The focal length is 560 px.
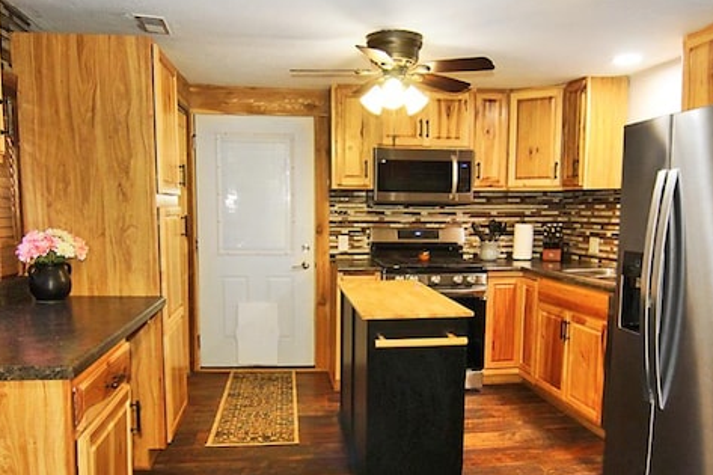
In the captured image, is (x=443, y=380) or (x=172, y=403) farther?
(x=172, y=403)

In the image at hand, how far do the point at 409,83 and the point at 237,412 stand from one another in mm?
2310

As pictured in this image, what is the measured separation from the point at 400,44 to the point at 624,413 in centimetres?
207

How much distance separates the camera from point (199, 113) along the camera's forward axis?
4.34 m

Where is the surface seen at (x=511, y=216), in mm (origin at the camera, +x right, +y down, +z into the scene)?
(1316, -175, 4720)

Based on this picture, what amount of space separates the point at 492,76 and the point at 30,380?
3.41m

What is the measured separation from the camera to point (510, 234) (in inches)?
186

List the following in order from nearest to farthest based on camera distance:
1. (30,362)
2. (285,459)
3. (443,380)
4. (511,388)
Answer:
(30,362)
(443,380)
(285,459)
(511,388)

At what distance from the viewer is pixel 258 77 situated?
13.1ft

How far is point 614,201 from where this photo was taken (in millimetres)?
4051

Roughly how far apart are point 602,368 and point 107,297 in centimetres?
271

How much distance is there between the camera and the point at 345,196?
4515 mm

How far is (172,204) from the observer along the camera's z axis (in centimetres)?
319

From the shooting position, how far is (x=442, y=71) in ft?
8.95

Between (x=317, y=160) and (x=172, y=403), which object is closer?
(x=172, y=403)

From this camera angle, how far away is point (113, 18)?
280cm

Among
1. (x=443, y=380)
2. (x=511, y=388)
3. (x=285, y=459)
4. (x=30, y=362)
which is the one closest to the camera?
(x=30, y=362)

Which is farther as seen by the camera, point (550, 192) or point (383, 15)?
point (550, 192)

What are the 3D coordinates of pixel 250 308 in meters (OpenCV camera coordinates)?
(-0.86, 0.58, 4.50)

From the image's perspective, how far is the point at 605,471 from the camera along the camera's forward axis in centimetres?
248

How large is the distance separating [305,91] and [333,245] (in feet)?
4.00

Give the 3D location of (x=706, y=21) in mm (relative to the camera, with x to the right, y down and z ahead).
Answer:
(1693, -1040, 2742)

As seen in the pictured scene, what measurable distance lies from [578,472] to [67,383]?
2.49 m
